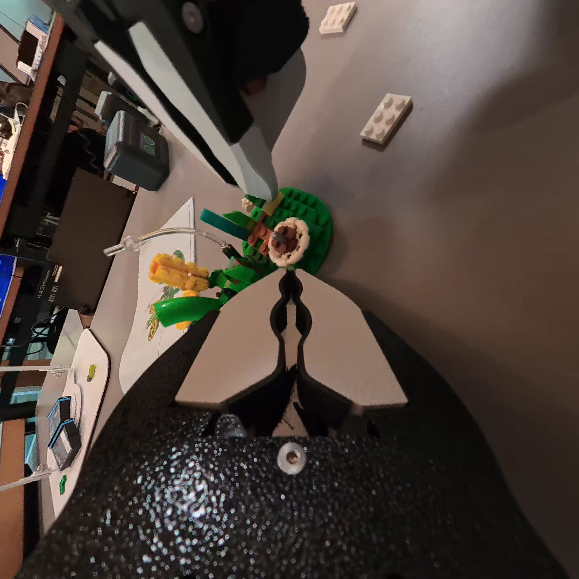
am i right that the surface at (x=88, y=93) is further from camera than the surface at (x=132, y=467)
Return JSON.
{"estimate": true}
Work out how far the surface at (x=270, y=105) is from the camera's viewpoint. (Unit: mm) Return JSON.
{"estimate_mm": 111}
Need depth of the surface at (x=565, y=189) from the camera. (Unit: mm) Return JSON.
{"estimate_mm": 86}
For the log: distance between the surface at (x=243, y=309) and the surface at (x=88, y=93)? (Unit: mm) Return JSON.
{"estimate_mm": 4087}
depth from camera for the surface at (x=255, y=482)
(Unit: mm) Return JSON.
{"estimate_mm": 46}
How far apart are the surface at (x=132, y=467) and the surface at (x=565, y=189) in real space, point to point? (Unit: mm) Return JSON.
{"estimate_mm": 153}
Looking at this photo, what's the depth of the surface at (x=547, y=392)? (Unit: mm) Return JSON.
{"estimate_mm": 79}
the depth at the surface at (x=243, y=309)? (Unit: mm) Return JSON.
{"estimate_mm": 96}
